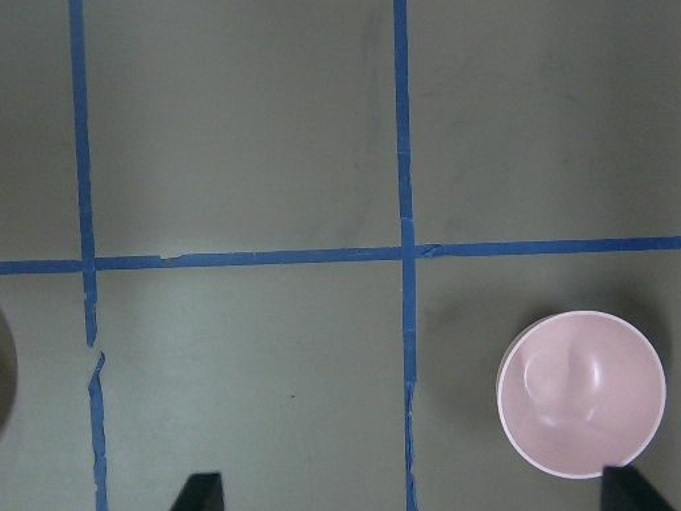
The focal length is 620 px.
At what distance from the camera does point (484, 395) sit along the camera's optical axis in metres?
0.480

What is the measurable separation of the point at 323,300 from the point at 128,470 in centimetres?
20.0

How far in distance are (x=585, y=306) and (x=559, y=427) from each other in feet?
0.316

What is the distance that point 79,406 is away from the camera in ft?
1.573

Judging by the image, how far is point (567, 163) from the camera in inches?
18.49

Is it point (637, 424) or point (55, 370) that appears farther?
point (55, 370)

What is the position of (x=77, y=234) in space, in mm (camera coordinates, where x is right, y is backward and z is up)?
(-198, -473, 16)

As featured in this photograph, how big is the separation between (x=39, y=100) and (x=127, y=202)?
0.323ft

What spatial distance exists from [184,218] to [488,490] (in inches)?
12.50

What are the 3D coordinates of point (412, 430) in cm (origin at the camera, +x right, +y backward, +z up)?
(5.6, -48.1, -13.7)

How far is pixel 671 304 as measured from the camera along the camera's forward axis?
0.476 metres

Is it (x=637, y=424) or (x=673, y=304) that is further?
(x=673, y=304)

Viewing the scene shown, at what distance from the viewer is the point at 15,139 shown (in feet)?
1.541

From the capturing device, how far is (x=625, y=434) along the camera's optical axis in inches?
17.74

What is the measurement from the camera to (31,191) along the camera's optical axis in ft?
1.547

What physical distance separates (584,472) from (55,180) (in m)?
0.445

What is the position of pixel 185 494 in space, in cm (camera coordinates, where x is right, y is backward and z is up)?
(-3.3, -13.4, -5.2)

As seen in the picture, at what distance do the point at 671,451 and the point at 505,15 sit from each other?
365 millimetres

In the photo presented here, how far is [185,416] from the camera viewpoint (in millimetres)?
480

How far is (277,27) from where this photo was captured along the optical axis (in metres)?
0.465
